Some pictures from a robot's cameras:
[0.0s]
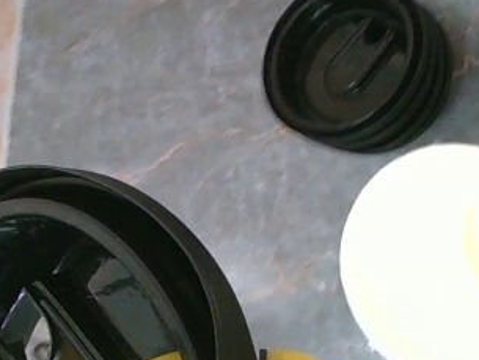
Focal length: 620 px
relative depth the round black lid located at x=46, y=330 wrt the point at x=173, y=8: -0.334 metres
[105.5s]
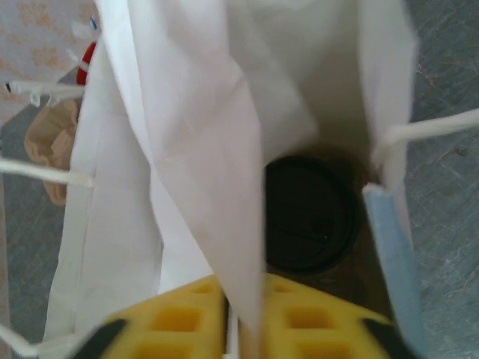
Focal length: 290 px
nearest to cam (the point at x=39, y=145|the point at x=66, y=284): The point at x=66, y=284
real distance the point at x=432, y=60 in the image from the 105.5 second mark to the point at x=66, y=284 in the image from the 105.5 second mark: 0.386 metres
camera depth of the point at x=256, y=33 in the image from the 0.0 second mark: 0.410 metres
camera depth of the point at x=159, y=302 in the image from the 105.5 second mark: 0.072 metres
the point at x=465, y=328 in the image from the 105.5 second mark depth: 0.264 metres
